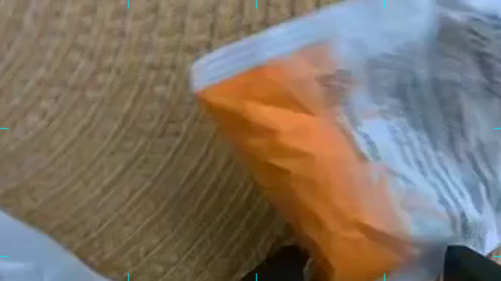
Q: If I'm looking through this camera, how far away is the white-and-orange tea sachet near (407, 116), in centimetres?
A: 10.1
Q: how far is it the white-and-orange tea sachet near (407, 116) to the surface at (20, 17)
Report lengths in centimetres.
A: 7.6
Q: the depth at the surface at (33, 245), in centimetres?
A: 10.1
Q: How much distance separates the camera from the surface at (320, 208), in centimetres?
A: 9.6
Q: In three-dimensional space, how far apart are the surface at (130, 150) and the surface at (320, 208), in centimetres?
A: 3.9
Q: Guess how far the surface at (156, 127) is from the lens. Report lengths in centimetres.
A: 10.4
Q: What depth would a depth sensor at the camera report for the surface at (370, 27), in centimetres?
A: 9.9
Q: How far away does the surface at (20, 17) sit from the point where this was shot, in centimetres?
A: 10.1
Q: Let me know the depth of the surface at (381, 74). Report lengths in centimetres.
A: 9.9
